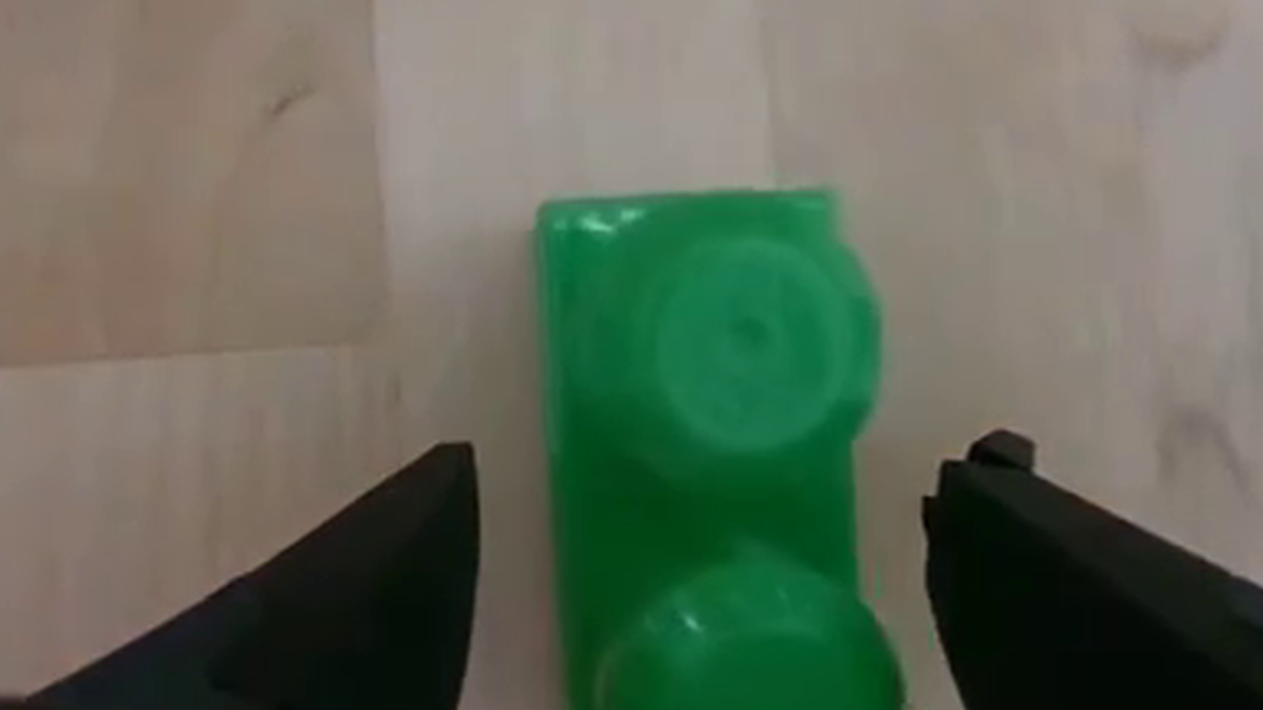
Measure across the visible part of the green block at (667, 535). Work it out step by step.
Actual span ≈ 2.7 cm
Edge pixels: (558, 543), (853, 522)
Apparent span = √((853 - 558)² + (543 - 522)²) = 296 px
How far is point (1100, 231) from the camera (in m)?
0.130
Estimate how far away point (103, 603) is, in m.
0.118
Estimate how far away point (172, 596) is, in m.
0.118
